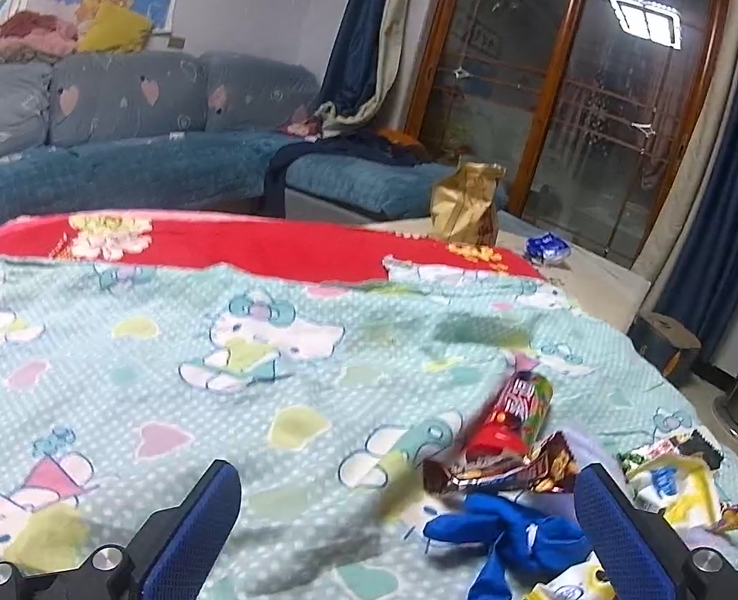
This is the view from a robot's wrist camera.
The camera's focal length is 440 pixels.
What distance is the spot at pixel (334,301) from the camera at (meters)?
~0.344 m

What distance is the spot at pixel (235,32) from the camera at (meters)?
~2.544 m

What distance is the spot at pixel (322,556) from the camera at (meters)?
~0.156 m

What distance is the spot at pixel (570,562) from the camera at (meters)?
~0.150 m

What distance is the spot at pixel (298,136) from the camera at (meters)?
~2.430 m

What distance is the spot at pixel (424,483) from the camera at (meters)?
~0.212 m

